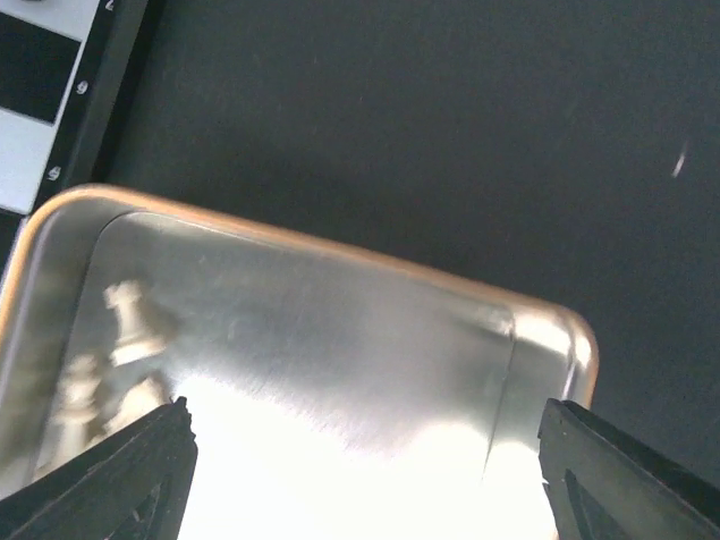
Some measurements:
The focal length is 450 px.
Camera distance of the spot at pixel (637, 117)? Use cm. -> It's roughly 21.9 cm from the lens.
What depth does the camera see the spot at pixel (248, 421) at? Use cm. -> 18.0 cm, roughly.
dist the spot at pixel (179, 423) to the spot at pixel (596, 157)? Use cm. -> Just about 21.5 cm.
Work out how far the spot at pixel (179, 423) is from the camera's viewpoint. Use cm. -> It's roughly 8.6 cm from the lens.
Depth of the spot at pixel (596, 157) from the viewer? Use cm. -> Its depth is about 21.5 cm.
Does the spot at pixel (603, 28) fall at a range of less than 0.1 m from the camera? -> no
